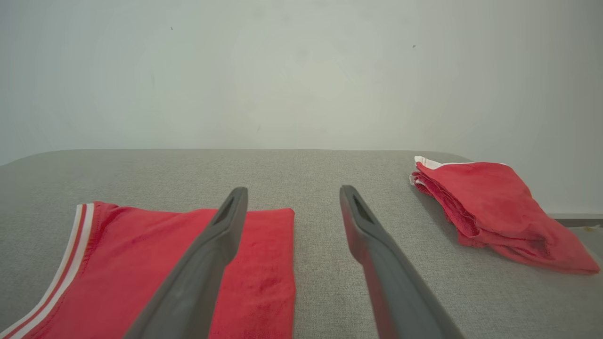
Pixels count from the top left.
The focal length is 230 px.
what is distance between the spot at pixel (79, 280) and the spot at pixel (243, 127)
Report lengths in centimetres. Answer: 50.9 centimetres
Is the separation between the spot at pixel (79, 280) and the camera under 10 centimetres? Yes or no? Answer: No
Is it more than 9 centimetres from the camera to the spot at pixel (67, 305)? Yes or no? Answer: Yes
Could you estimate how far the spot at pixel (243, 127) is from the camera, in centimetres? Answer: 63.9 centimetres
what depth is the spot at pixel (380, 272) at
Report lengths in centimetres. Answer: 7.1 centimetres
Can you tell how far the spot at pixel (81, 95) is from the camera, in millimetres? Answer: 604 millimetres
